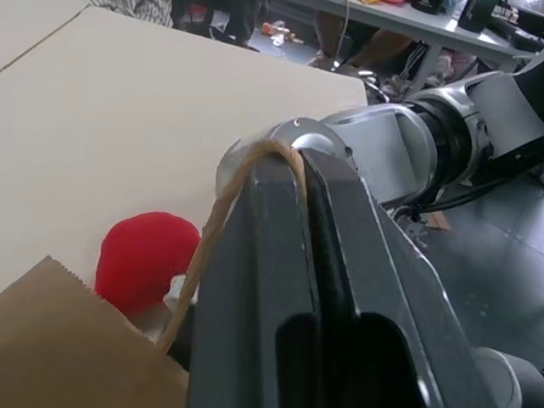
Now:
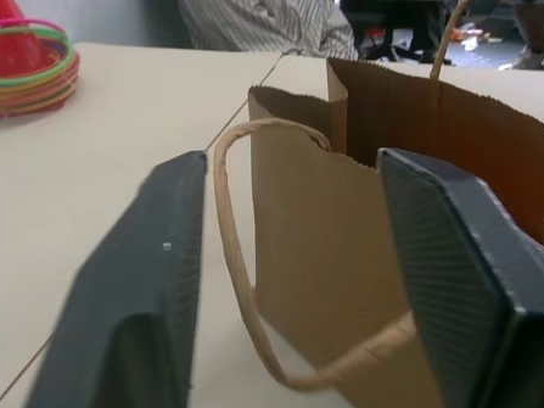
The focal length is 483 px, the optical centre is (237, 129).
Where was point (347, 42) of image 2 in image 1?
[164, 9]
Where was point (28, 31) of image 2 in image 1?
out of view
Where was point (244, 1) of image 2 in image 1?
out of view
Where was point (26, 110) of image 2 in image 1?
out of view
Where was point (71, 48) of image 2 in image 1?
out of view
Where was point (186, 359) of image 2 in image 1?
on the gripper
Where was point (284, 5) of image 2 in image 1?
out of view
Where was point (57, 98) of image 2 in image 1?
out of view
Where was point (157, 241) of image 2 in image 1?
on the gripper
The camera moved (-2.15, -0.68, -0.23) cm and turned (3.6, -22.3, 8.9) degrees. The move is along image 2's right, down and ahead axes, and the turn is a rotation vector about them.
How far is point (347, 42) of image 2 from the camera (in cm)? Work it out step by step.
Match in image 1: (164, 9)
Lens distortion: small
Without the rotation = (164, 9) rotated by (-3.6, 22.3, -8.9) degrees = (338, 38)
Shift in x = 338 − 347 = -9 px, too small to triangulate
Estimated depth ≈ 107.7 cm
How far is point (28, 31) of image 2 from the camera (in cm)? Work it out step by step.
Match in image 1: out of view, so can't triangulate
Estimated depth ≈ 68.3 cm
